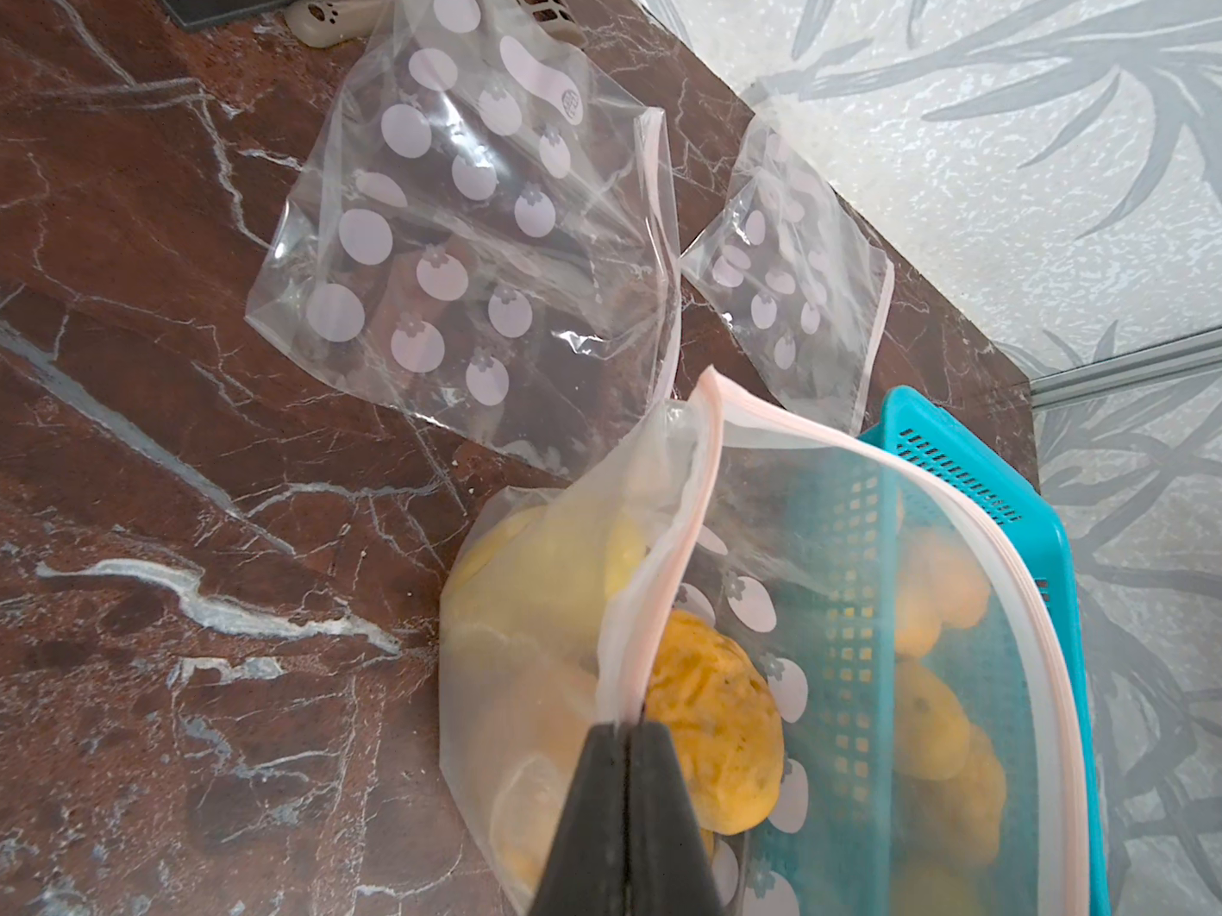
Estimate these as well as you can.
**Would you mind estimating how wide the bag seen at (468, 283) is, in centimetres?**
about 22.0cm

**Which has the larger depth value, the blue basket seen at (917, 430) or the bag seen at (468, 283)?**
the blue basket

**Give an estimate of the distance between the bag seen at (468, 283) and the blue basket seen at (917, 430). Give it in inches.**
about 11.9in

